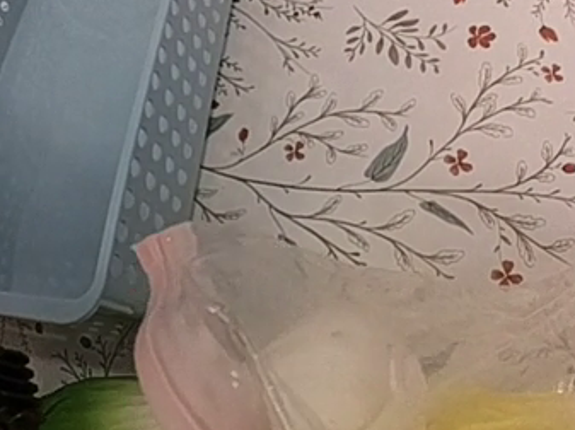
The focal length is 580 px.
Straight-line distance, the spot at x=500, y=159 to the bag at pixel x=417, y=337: 3.9 in.
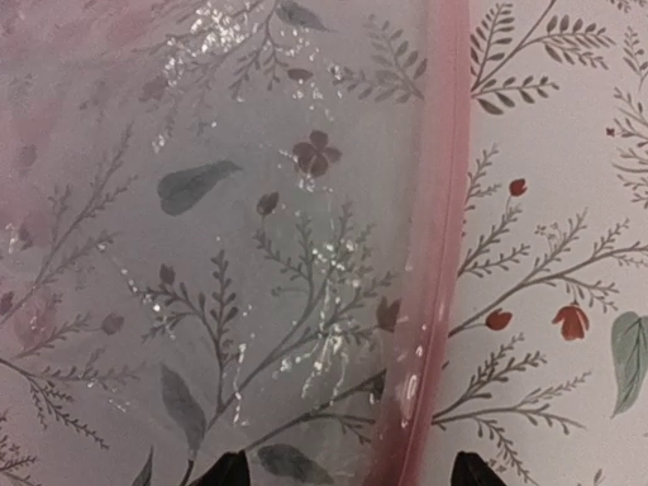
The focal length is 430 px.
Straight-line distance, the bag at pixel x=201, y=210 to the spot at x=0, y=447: 5.3 in.
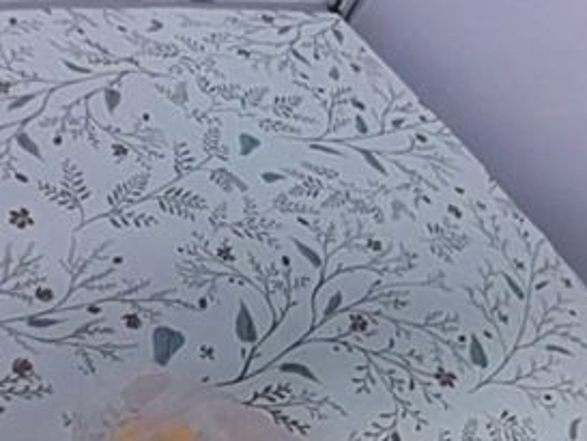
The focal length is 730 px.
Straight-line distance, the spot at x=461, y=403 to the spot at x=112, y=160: 12.1 in.
